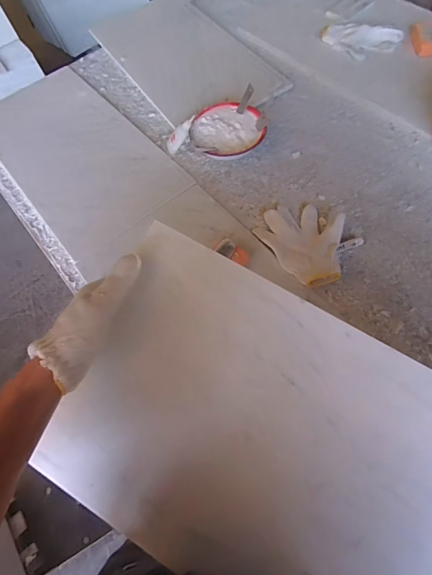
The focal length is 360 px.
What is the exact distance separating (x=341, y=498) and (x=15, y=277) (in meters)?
1.736

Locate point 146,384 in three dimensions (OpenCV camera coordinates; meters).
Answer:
(-0.071, 0.100, 0.370)

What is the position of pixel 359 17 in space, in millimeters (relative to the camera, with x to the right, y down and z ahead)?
(393, -740, 987)

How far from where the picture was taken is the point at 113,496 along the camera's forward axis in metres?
0.381

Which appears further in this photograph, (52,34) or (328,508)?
(52,34)

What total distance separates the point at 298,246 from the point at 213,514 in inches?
18.20

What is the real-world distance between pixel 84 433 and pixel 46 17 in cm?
264.1

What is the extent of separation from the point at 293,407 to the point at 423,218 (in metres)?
0.534

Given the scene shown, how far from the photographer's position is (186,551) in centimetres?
35.8

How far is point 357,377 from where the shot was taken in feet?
1.092

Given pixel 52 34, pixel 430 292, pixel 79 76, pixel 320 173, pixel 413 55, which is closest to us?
pixel 430 292

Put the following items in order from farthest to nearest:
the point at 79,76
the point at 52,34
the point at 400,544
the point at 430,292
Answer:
the point at 52,34 → the point at 79,76 → the point at 430,292 → the point at 400,544

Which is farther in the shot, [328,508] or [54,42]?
[54,42]

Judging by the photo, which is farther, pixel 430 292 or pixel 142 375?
pixel 430 292

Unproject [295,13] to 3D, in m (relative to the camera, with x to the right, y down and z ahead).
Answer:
(0.229, -0.788, 1.037)

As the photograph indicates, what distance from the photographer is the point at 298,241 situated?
0.677 meters

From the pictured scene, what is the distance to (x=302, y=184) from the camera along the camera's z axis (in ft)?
2.484

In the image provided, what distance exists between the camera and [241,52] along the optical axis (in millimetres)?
986

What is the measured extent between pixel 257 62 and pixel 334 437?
963 mm

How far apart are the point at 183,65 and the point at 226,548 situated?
1.096 m

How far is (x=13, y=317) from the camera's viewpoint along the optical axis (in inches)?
62.38

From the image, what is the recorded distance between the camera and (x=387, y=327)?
0.595m

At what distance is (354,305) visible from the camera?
61.4 cm
